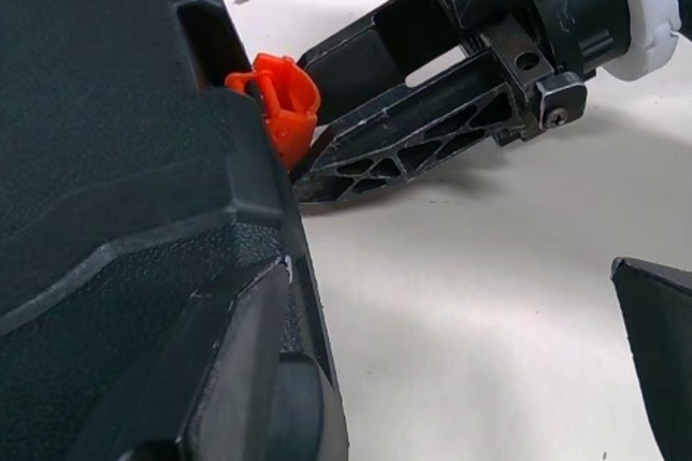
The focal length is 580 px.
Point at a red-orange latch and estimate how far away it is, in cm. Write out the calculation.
Position in the image: (287, 91)
Endpoints: (254, 62), (312, 141)
Apparent span = √((312 − 254)² + (141 − 62)²) = 98 px
Physical span ≈ 2.9 cm
Depth = focal length × physical span ÷ apparent span = 580 × 2.9 ÷ 98 = 17.2 cm
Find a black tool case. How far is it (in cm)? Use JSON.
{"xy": [144, 444], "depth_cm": 5.9}
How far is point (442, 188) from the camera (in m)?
0.186
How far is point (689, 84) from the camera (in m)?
0.220
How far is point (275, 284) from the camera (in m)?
0.092
